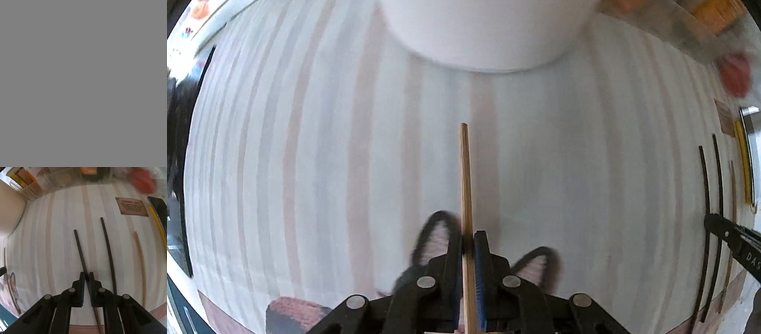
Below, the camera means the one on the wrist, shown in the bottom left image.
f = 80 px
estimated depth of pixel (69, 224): 13.4 cm
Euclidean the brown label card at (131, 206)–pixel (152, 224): 5.7 cm
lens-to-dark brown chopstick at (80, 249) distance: 12.7 cm
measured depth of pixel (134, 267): 11.1 cm
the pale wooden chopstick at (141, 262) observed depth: 11.0 cm
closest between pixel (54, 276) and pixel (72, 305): Pixel (72, 305)
